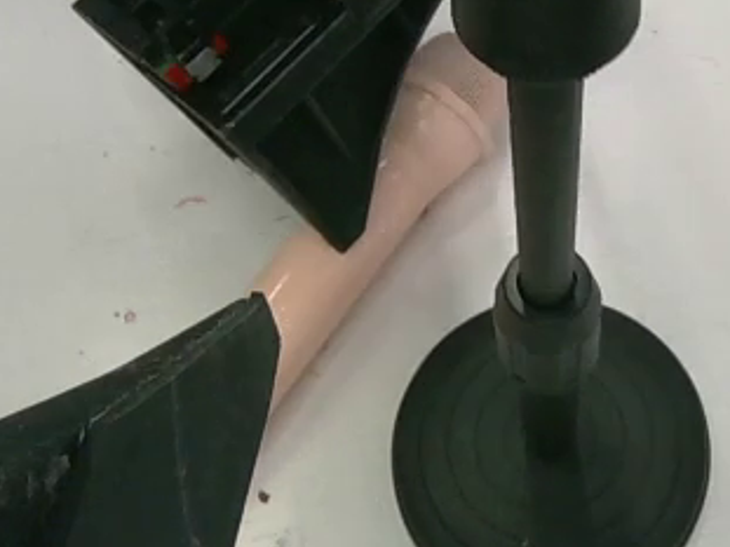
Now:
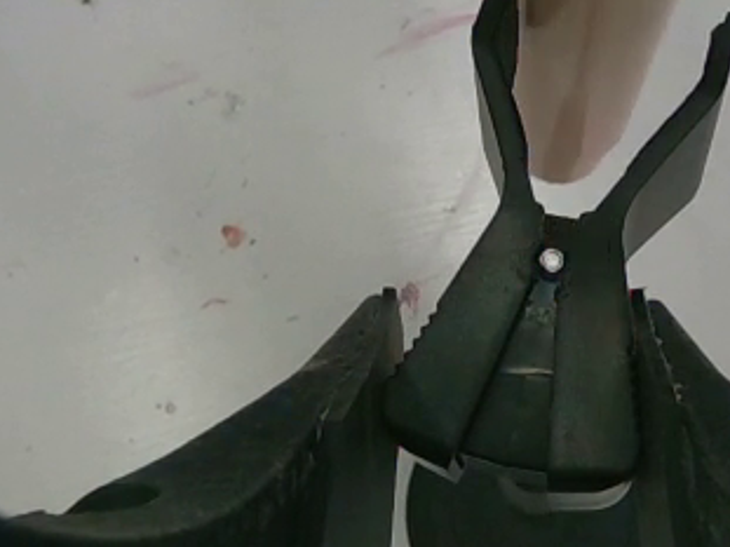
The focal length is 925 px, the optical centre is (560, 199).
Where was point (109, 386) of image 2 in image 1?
[61, 292]
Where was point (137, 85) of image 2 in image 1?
out of view
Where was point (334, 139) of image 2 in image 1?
hidden
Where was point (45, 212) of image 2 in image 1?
[9, 107]
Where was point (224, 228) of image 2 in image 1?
hidden
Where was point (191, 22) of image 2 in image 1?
out of view
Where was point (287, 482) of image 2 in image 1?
on the gripper
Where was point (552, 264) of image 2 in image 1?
moved
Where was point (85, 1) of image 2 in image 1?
out of view
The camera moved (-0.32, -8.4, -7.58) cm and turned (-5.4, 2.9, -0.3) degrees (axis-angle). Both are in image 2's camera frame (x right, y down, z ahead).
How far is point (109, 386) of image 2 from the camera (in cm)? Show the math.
In image 1: (61, 292)
Lens distortion: small
With the camera's turn undone = (61, 292) rotated by (5.4, -2.9, 0.3) degrees = (1, 203)
Parallax in y = 203 - 386 = -183 px
Pixels from centre = 203 - 199 = 4 px
Depth = (focal length * move down - pixels from centre * move ahead) / parallax = (925 * (-8.4) - 4 * (-7.58)) / (-183) = (-7770 - (-30.32)) / (-183) = -7739.68 / (-183) = 42.3 cm
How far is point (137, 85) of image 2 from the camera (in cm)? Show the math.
In image 1: out of view, so can't triangulate
Depth: about 48.2 cm
